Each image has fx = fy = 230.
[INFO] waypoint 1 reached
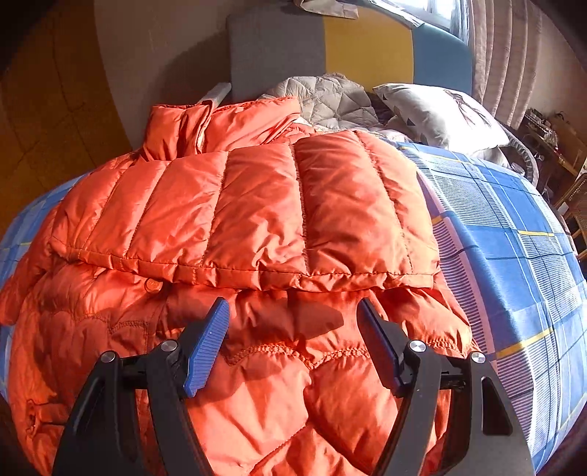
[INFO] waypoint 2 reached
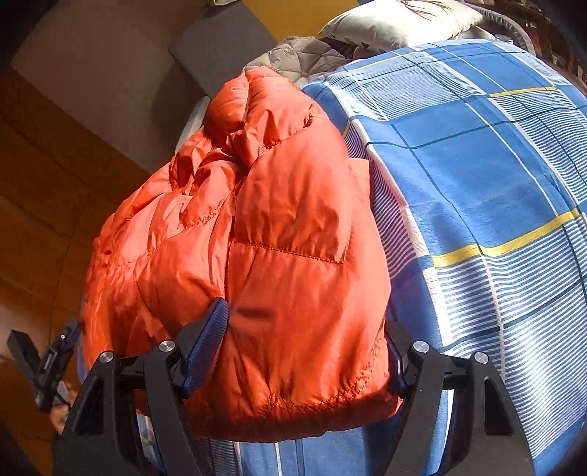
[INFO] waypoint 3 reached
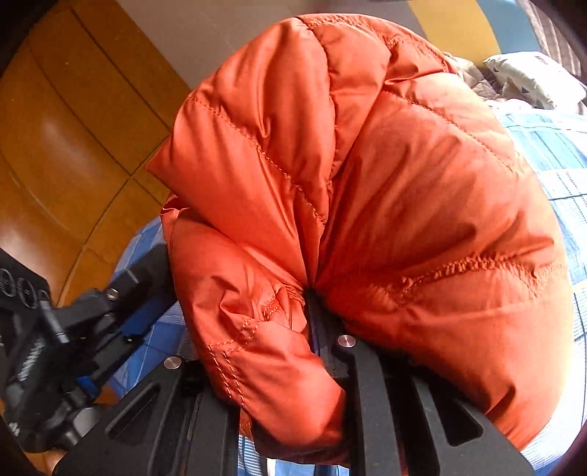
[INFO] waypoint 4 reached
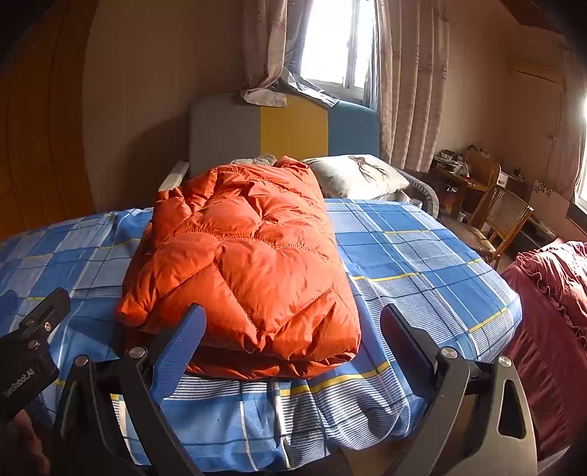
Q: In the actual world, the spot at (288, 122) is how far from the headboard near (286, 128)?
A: 3.9 cm.
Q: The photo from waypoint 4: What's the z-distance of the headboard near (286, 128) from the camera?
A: 108.6 cm.
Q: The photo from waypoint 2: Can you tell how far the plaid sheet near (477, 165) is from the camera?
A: 12.6 cm.
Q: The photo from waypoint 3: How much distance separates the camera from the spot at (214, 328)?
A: 6.3 cm.
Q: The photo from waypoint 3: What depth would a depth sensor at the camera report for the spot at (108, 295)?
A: 9.1 cm.
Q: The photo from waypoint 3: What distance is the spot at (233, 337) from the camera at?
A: 6.2 cm.
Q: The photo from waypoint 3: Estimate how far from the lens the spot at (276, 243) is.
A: 8.5 cm.
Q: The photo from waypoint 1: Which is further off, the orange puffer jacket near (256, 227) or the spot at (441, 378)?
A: The orange puffer jacket near (256, 227).
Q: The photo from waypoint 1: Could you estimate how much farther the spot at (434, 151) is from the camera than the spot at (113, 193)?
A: 14.2 cm.
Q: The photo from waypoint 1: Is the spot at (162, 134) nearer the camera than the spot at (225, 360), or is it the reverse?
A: The spot at (225, 360).
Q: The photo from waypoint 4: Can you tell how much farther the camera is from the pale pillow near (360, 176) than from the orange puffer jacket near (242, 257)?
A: 74.0 cm.
